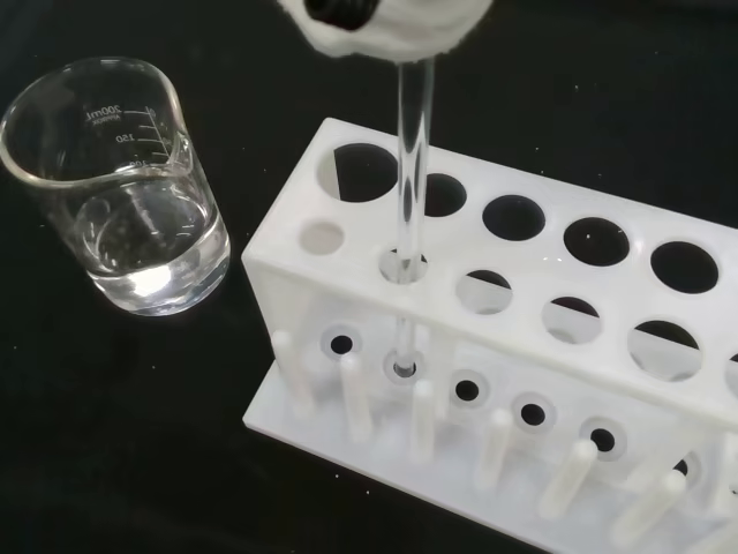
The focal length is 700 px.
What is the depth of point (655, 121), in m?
0.38
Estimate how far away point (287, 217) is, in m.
0.25
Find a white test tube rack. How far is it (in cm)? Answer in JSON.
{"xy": [542, 346], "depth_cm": 21.5}
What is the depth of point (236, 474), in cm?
29.0
